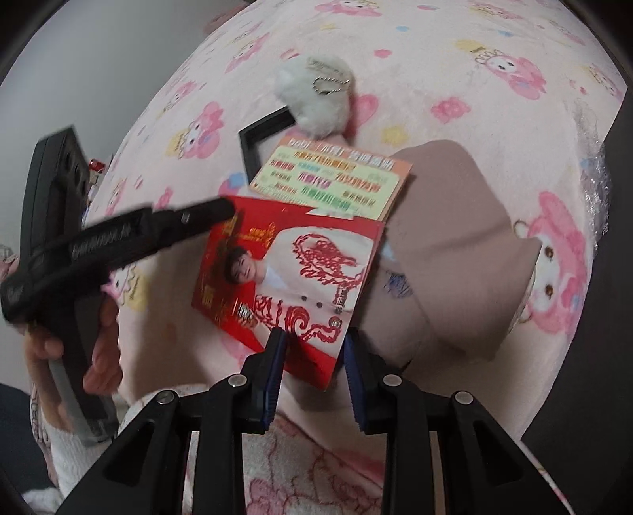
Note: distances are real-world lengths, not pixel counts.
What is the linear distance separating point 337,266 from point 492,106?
0.13m

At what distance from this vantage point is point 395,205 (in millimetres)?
98

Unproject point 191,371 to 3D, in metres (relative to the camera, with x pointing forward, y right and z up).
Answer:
(0.132, -0.077, -0.064)

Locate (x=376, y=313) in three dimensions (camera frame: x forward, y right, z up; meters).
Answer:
(0.097, 0.026, -0.017)

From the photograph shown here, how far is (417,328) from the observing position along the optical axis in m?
0.09

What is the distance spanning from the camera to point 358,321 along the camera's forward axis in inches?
3.92

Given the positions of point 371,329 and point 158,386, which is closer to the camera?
point 371,329

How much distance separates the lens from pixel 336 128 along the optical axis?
0.12m

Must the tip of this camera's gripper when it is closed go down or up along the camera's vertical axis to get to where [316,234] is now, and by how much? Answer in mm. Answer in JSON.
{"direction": "up", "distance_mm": 52}

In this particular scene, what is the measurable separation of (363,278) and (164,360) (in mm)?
151

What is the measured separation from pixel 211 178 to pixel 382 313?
0.14 metres

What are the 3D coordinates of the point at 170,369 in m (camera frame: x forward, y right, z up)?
(0.141, -0.100, -0.070)

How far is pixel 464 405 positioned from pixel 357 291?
60 mm

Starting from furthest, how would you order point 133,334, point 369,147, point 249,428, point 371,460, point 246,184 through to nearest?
point 133,334 > point 246,184 > point 369,147 > point 371,460 > point 249,428

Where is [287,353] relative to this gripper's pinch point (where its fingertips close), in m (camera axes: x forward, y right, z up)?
(-0.021, -0.013, -0.002)

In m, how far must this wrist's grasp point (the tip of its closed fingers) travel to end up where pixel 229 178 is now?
0.11

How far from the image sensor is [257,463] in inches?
4.04

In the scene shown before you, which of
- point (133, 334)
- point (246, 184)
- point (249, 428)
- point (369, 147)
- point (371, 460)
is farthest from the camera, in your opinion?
point (133, 334)

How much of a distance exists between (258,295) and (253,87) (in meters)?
0.16

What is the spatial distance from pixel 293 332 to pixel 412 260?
0.06m

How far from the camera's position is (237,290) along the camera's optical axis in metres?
0.12

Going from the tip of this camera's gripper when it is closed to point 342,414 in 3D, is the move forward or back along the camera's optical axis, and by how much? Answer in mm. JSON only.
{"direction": "back", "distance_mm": 35}

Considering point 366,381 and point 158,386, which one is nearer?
point 366,381

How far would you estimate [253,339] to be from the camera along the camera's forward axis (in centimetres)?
11.8

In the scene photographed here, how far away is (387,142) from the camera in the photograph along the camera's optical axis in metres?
0.11

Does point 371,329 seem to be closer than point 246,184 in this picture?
Yes

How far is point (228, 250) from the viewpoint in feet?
0.43
